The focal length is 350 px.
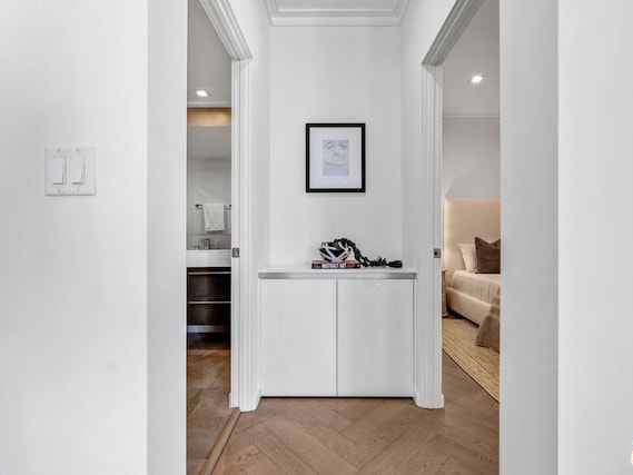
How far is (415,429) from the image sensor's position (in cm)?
192

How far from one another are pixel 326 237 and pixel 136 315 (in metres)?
1.97

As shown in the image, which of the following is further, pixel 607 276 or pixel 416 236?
pixel 416 236

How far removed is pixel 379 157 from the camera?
9.08 feet

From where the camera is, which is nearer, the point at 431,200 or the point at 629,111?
the point at 629,111

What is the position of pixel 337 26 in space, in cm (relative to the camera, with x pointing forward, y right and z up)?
(274, 17, 164)

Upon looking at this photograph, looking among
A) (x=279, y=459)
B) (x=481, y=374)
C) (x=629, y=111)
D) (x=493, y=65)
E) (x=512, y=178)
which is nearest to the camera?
(x=629, y=111)

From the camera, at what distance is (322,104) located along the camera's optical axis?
2772 millimetres

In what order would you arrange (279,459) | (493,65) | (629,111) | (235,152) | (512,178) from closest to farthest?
(629,111)
(512,178)
(279,459)
(235,152)
(493,65)

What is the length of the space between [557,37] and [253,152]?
166cm

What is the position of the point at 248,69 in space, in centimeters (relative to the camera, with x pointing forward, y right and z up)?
(215, -41, 102)

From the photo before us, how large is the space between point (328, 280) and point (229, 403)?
0.96 meters

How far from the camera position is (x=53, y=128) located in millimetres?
908

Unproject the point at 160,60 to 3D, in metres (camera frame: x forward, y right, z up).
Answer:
(0.98, -0.42, 0.48)

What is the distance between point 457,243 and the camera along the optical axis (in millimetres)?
4727

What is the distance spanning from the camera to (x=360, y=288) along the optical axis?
2297 mm

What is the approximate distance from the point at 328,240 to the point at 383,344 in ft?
2.96

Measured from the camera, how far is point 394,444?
1787 mm

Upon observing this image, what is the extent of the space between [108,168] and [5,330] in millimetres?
484

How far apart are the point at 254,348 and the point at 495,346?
2.25 m

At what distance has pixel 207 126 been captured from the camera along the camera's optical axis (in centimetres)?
388

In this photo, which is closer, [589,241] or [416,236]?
[589,241]

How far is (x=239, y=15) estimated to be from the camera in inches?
73.2
